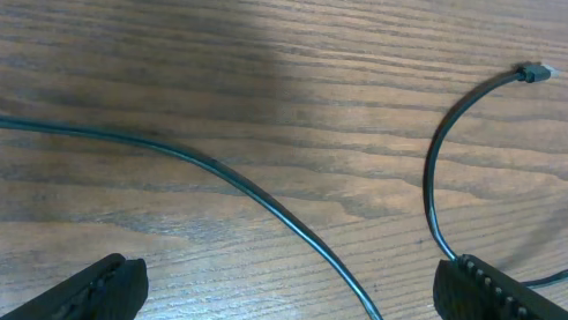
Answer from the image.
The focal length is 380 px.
<question>which of the spot at 561,66 and the spot at 10,60 does the camera see from farther away
A. the spot at 561,66 B. the spot at 10,60</question>
<answer>A</answer>
<question>Report the depth value at the spot at 132,103.
A. 166 millimetres B. 582 millimetres C. 311 millimetres D. 88 millimetres</question>
<answer>A</answer>
<question>camera to the spot at 430,8 distance pls
A. 236 millimetres B. 119 millimetres</question>
<answer>A</answer>
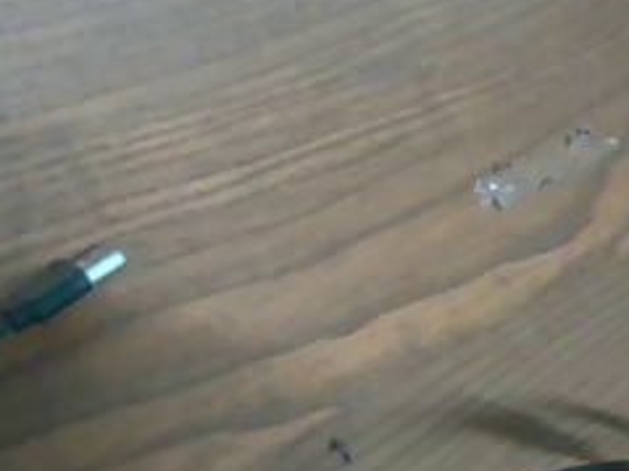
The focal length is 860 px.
<question>which of the spot at 527,85 and the spot at 330,390 does the camera see from farther away
A. the spot at 330,390 B. the spot at 527,85</question>
<answer>B</answer>
<question>Report the depth value at the spot at 622,35.
A. 783 millimetres B. 400 millimetres C. 204 millimetres D. 1535 millimetres</question>
<answer>B</answer>
<question>camera to the spot at 475,103 distance pls
A. 344 millimetres B. 703 millimetres</question>
<answer>A</answer>
